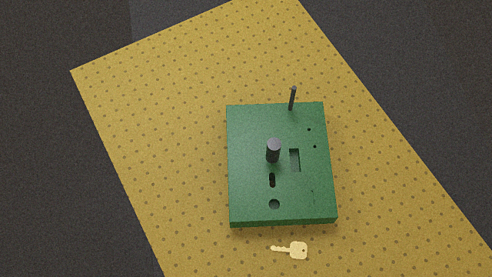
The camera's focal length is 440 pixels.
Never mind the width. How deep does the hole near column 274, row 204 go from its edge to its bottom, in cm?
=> about 1.3cm
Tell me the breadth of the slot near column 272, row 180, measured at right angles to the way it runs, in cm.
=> about 0.9cm
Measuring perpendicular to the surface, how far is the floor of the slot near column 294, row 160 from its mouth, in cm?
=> about 1.5cm
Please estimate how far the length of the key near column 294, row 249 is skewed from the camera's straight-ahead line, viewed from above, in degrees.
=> about 85°
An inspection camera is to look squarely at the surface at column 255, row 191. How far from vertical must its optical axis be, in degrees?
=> about 0°
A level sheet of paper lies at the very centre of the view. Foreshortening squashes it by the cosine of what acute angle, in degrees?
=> about 24°
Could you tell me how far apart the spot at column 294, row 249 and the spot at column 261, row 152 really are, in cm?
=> about 15.0cm
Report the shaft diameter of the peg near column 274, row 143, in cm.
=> about 2.0cm
